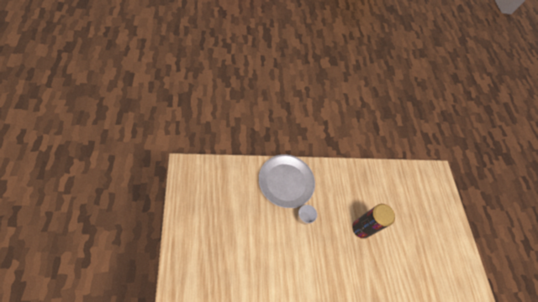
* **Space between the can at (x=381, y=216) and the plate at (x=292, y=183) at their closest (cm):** 13 cm
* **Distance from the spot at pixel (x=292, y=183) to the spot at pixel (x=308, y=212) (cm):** 9 cm
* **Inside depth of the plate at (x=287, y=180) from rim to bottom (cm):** 1 cm
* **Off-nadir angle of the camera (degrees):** 29°
